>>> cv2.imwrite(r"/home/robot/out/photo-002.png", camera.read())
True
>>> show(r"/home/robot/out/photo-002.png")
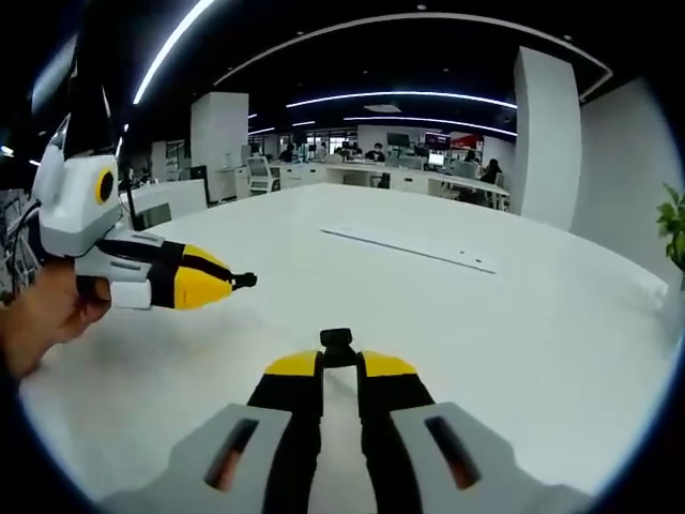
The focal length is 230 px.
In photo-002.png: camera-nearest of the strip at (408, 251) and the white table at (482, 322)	the white table
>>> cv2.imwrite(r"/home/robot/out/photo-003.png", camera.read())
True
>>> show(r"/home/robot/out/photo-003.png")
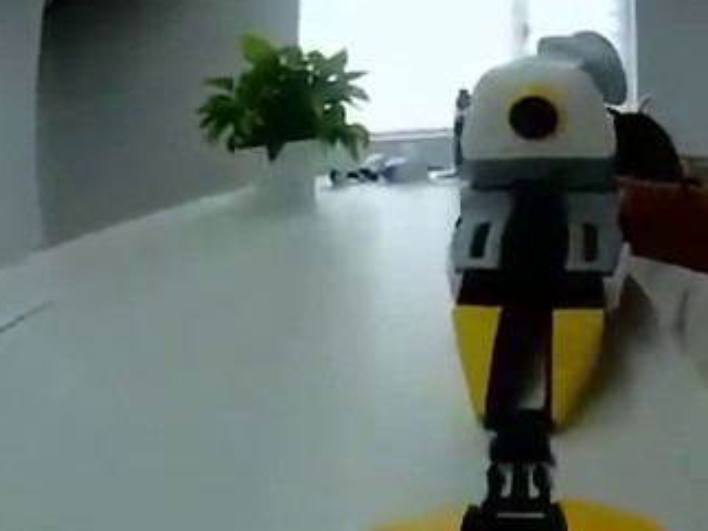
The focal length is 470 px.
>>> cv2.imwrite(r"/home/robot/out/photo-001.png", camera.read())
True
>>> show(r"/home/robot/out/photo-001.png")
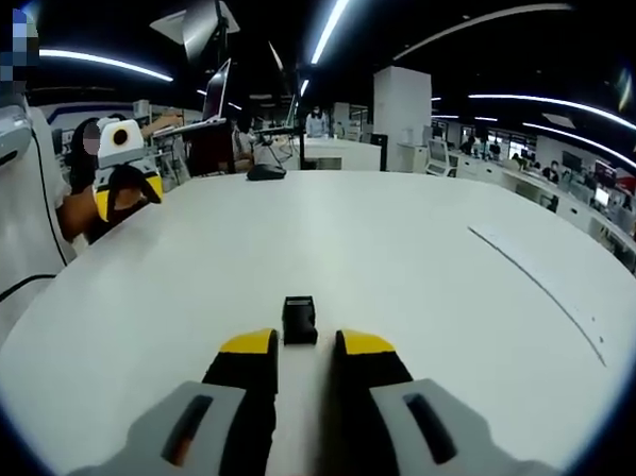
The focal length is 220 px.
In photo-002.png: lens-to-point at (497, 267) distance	0.276 m
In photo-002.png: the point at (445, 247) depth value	0.333 m
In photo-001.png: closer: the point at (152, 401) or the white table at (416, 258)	the point at (152, 401)
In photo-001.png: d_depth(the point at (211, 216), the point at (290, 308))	0.189 m
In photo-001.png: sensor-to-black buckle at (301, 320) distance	0.121 m
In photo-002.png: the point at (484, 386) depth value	0.119 m
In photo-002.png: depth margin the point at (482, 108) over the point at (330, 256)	2.925 m
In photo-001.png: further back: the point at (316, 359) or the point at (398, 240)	the point at (398, 240)
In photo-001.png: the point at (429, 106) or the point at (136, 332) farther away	the point at (429, 106)
